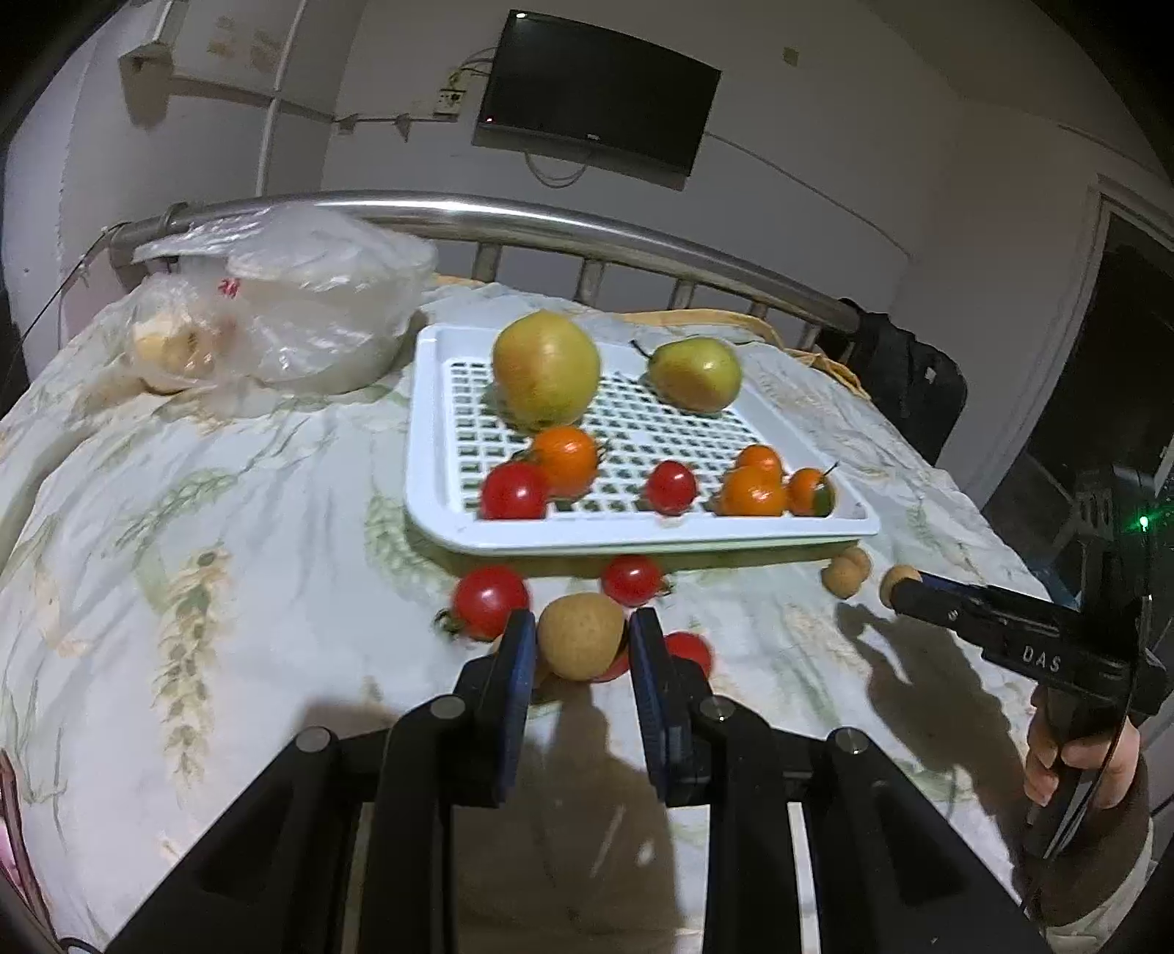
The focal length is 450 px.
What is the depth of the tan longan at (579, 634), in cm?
12.5
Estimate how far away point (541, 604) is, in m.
0.194
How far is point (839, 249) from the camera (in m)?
1.575
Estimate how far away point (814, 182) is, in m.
1.343
